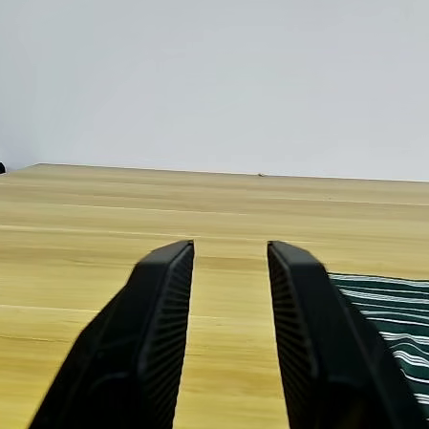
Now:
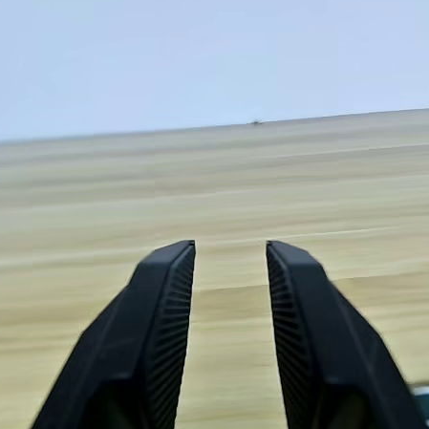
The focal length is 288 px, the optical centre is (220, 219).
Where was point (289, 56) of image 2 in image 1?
[289, 117]
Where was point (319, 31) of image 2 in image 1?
[312, 102]
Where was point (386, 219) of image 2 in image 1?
[331, 227]
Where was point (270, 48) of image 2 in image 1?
[276, 109]
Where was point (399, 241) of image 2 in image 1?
[334, 238]
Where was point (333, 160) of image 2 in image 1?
[312, 192]
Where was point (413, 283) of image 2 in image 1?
[331, 256]
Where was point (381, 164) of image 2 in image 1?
[345, 199]
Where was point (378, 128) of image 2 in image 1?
[355, 177]
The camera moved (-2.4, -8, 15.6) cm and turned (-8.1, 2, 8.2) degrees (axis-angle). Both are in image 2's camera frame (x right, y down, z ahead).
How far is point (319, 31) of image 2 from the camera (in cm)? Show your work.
Match in image 1: (312, 102)
Lens distortion: small
Corrected for the turn = (312, 102) rotated by (8.1, -2, -8.2) degrees = (286, 40)
Disparity in x = 286 - 319 = -33 px
Pixels from centre = 286 - 220 = 66 px
Depth = (focal length * move right - pixels from centre * move ahead) / disparity = (288 * (-2.4) - 66 * 15.6) / (-33) = (-691.2 - 1029.6) / (-33) = -1720.8 / (-33) = 52.1 cm
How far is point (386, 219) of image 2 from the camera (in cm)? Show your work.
Match in image 1: (331, 227)
Lens distortion: small
Corrected for the turn = (331, 227) rotated by (8.1, -2, -8.2) degrees = (318, 171)
Disparity in x = 318 - 386 = -68 px
Pixels from centre = 318 - 220 = 98 px
Depth = (focal length * move right - pixels from centre * move ahead) / disparity = (288 * (-2.4) - 98 * 15.6) / (-68) = (-691.2 - 1528.8) / (-68) = -2220 / (-68) = 32.6 cm
